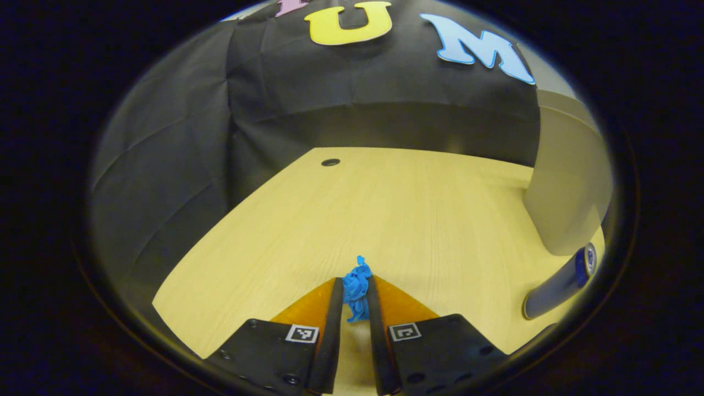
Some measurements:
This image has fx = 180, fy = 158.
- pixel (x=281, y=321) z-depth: 0.06 m
